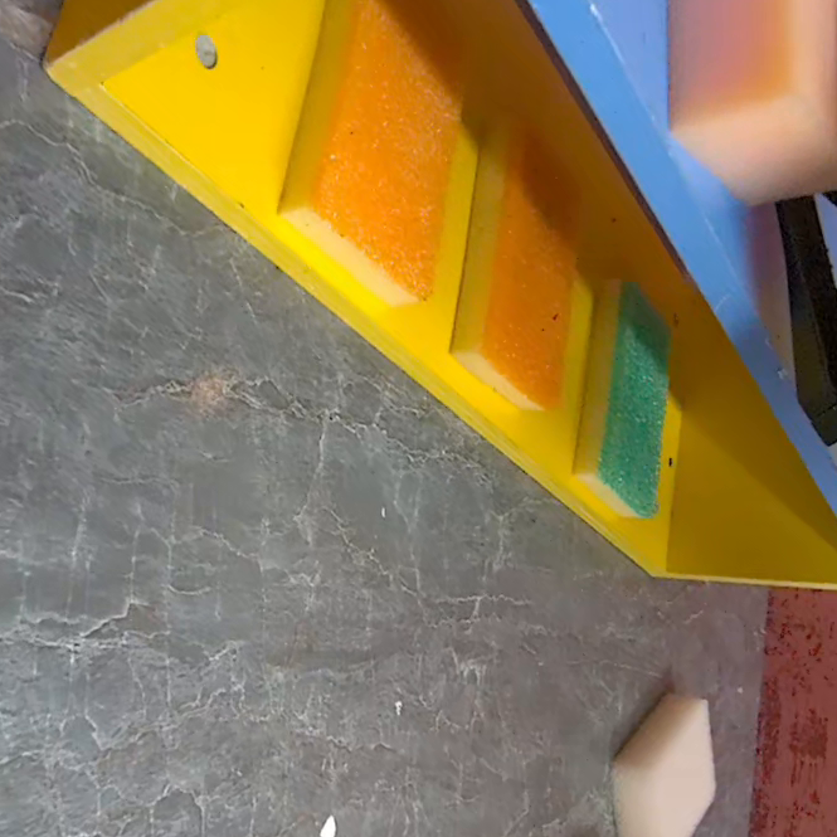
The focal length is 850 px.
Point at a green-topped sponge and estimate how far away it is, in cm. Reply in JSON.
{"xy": [623, 415], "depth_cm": 47.8}
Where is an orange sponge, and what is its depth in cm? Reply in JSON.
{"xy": [380, 111], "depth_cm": 31.3}
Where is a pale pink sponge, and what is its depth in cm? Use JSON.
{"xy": [666, 762], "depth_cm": 54.6}
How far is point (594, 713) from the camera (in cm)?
52.1
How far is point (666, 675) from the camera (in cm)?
61.4
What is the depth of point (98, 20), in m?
0.229
